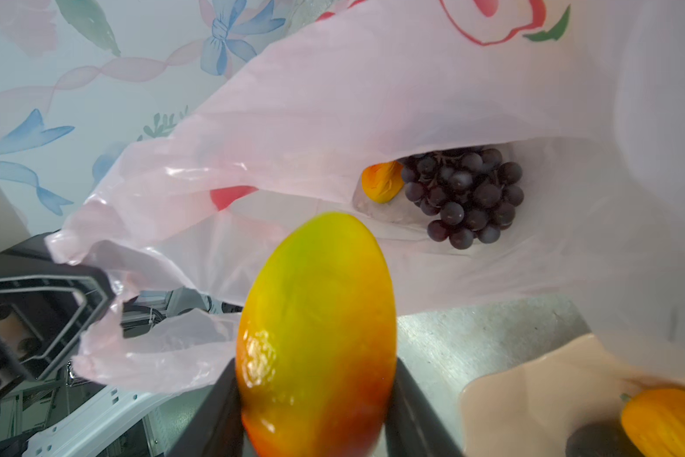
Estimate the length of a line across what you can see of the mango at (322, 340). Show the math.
True span ≈ 4.1 cm
Opposite edges: (237, 340), (395, 340)
Span in the image = 395 - 237 = 158 px
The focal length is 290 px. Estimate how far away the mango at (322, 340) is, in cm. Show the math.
Depth = focal length × true span / span in the image = 290 × 4.1 / 158 = 7.5 cm
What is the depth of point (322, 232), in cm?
8.0
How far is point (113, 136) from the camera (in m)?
0.50
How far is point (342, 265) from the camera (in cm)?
7.5
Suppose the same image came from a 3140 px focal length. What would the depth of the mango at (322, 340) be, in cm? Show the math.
Depth = focal length × true span / span in the image = 3140 × 4.1 / 158 = 81.5 cm
